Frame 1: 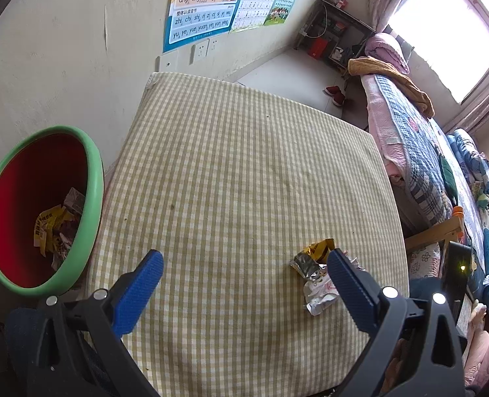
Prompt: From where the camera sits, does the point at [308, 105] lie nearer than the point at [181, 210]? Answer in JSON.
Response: {"value": false}

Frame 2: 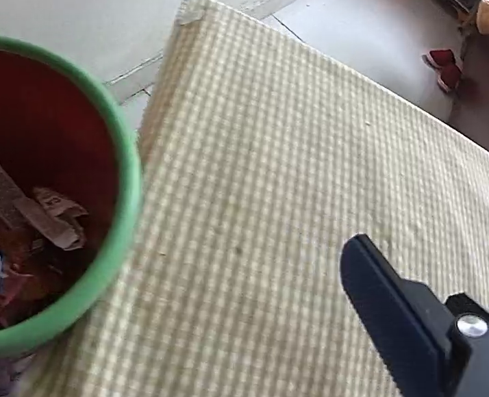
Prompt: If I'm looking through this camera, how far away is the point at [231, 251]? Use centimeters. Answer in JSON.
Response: {"value_cm": 31.7}

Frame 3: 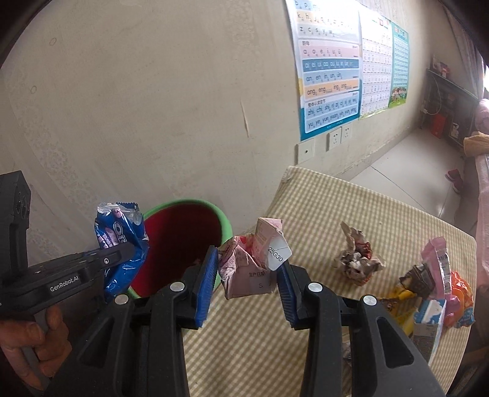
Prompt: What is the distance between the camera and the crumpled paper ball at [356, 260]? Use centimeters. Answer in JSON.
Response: {"value_cm": 23.2}

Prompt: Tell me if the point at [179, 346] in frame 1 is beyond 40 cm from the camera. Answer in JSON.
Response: {"value": false}

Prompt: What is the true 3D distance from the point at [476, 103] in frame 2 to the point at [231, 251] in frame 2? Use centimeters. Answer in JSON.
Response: {"value_cm": 128.8}

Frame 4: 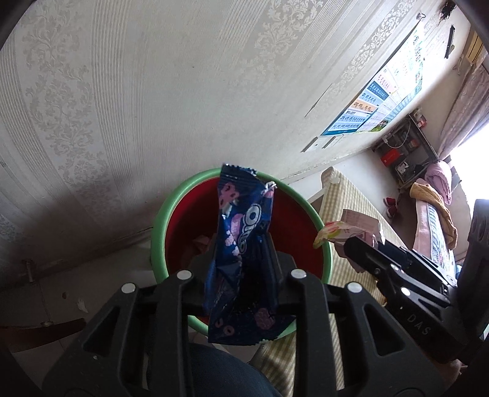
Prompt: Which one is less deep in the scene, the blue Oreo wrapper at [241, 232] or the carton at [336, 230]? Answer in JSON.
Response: {"value": "blue Oreo wrapper"}

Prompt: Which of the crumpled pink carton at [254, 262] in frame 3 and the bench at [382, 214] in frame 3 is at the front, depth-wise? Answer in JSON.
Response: {"value": "crumpled pink carton"}

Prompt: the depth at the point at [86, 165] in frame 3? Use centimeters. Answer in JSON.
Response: {"value_cm": 31.5}

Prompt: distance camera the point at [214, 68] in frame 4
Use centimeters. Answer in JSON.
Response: {"value_cm": 19.5}

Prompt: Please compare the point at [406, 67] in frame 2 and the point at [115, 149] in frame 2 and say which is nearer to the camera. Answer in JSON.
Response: {"value": "point at [115, 149] in frame 2"}

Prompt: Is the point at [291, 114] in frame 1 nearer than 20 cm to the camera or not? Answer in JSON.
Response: {"value": false}

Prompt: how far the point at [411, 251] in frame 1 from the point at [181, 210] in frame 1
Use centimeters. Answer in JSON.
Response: {"value_cm": 71.7}

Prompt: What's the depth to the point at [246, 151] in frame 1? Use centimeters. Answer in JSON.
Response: {"value_cm": 30.0}

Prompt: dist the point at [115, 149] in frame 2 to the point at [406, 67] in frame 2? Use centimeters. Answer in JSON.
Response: {"value_cm": 154.3}

